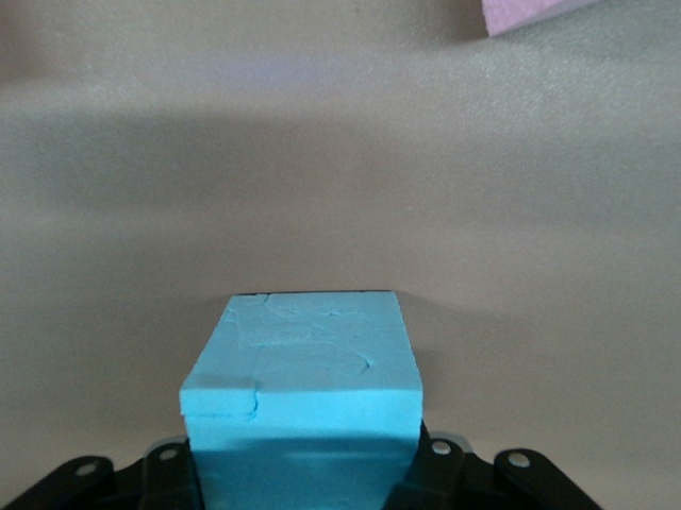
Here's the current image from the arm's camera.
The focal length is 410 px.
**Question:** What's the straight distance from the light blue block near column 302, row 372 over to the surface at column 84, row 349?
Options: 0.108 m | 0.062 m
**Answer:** 0.108 m

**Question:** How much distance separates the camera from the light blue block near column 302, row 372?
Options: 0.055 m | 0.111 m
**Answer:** 0.111 m

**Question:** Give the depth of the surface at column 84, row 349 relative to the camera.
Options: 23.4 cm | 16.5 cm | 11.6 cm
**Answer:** 16.5 cm

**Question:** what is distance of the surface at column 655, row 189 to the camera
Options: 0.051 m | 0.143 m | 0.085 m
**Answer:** 0.143 m

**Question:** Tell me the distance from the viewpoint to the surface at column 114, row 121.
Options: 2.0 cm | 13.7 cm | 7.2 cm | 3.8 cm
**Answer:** 13.7 cm

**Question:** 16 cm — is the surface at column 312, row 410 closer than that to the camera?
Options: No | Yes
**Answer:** Yes

